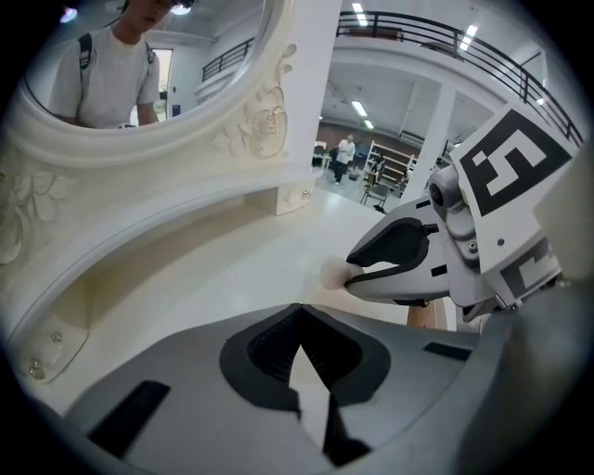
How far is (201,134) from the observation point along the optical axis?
179 millimetres

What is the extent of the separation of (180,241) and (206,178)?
121mm

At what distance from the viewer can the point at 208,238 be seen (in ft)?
0.730

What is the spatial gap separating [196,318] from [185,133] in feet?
0.867

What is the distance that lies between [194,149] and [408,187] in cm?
251.7

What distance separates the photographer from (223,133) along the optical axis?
0.215m

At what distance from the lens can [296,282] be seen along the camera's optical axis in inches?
7.37

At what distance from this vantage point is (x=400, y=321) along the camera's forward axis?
0.504 feet

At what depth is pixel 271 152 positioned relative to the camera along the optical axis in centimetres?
33.6

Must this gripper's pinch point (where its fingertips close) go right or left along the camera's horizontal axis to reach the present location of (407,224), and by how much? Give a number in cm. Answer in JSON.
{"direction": "right", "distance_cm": 9.8}

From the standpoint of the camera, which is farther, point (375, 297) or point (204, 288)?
point (204, 288)

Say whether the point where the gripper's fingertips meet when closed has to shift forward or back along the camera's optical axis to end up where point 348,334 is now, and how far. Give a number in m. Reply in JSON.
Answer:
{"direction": "back", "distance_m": 0.046}

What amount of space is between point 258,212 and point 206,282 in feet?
0.631

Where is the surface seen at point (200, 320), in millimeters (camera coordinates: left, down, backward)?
(108, 95, -124)

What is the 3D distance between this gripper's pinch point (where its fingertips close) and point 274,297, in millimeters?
70

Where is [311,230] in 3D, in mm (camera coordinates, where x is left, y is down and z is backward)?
(-29, -11, -291)

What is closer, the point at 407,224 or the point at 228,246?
the point at 407,224

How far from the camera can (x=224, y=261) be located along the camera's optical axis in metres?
0.194

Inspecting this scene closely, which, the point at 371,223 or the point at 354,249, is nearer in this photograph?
the point at 354,249

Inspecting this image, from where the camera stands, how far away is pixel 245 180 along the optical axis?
214mm

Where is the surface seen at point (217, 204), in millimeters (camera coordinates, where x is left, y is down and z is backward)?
(176, -69, -281)

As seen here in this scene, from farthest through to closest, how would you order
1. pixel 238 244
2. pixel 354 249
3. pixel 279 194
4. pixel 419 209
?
1. pixel 279 194
2. pixel 238 244
3. pixel 354 249
4. pixel 419 209

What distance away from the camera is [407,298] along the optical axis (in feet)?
0.285

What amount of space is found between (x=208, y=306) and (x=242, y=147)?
0.309 meters

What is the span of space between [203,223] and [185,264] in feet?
0.349

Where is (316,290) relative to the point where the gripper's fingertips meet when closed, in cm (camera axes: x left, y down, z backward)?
(-1.8, 2.2, -7.2)

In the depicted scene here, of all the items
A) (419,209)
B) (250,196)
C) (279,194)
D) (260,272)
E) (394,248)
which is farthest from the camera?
(250,196)
